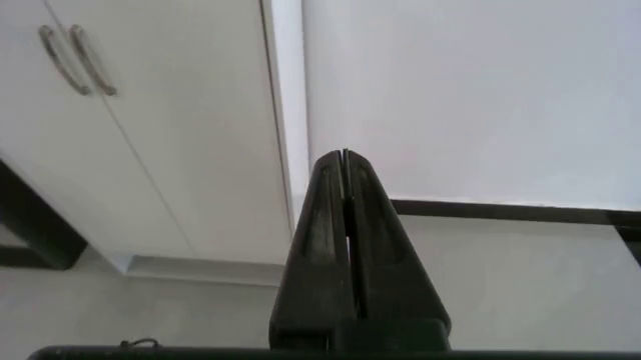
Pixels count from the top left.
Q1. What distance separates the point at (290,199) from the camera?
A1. It's about 81.3 cm away.

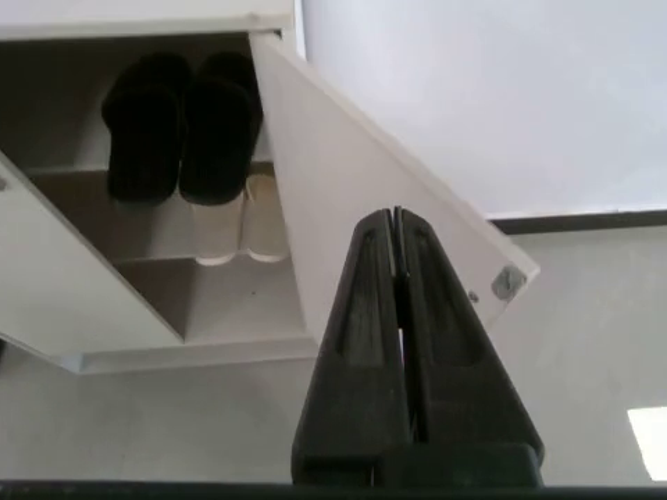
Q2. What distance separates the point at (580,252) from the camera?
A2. It's about 117.2 cm away.

